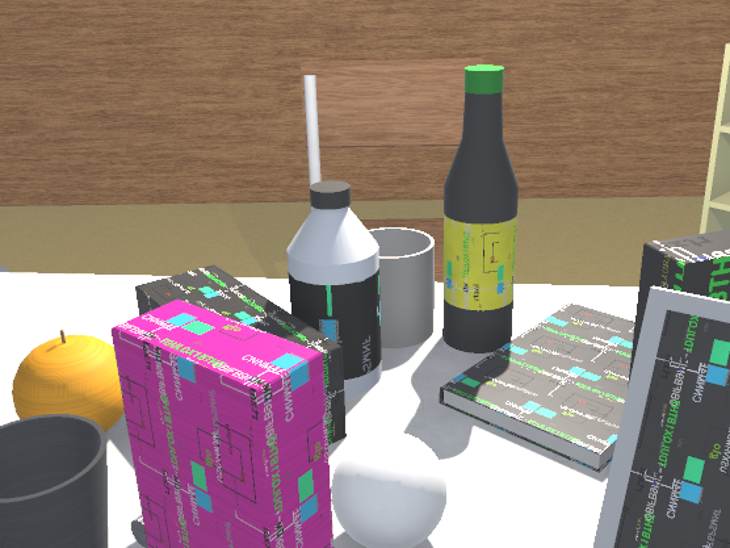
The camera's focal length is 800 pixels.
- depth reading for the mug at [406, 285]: 667 mm
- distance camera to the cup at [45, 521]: 396 mm
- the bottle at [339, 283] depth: 581 mm
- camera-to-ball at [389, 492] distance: 429 mm
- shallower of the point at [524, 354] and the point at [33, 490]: The point at [33, 490]
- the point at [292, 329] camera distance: 565 mm
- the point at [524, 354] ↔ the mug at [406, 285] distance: 111 mm
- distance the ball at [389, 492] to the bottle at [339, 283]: 190 mm
